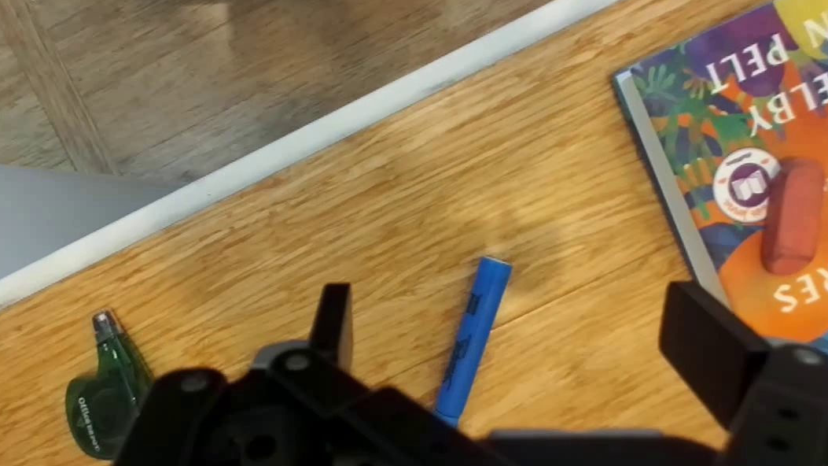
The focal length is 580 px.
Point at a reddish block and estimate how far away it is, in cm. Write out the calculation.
Location: (793, 217)
Opposite edges: (784, 274), (803, 158)
Size in pixels = sqrt((803 - 784)**2 + (274 - 158)**2) = 118 px
Physical size ~ 5.8 cm
Distance = focal length * physical size / size in pixels = 580 * 5.8 / 118 = 28.5 cm
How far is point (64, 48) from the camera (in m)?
1.104
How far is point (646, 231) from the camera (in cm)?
33.2
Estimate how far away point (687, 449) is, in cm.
9.3
